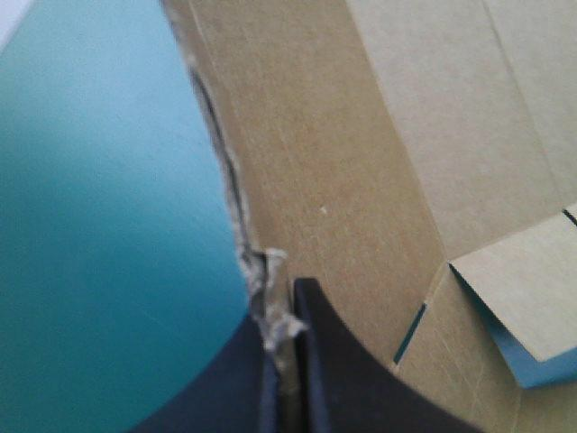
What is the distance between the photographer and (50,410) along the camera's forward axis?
402 millimetres

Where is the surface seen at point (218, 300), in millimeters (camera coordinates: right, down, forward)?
(-58, 93, 390)

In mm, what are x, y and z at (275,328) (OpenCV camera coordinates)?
(-2, 27, 90)

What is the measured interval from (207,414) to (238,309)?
0.33 meters

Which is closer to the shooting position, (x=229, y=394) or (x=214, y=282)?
(x=229, y=394)

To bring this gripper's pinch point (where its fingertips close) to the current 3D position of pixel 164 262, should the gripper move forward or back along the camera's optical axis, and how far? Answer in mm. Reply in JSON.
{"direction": "forward", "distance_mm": 288}

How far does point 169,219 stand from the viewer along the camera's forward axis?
417 mm

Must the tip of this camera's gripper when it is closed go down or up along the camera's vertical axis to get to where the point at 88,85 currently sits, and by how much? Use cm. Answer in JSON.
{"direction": "up", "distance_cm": 14.5}

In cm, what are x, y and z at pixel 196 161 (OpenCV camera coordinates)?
(-8.4, -3.1, 42.2)

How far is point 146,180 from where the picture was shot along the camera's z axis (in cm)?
43.1

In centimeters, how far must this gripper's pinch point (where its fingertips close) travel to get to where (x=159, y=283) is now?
31.1

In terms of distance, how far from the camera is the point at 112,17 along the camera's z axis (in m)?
0.48

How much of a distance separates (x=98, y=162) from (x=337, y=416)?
0.44 metres

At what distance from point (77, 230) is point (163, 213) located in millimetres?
90

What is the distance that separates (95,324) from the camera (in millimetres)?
411

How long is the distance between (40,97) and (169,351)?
0.986 ft

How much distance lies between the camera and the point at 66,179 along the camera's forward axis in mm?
451

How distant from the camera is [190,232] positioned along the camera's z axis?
0.41m

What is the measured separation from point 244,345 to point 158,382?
34.6cm

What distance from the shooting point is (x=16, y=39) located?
50.3cm

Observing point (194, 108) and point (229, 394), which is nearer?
point (229, 394)

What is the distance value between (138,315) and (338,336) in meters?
0.36

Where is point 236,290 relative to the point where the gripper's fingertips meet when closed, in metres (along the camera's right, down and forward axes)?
(-0.044, 0.053, 0.269)

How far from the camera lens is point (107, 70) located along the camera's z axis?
0.47 m
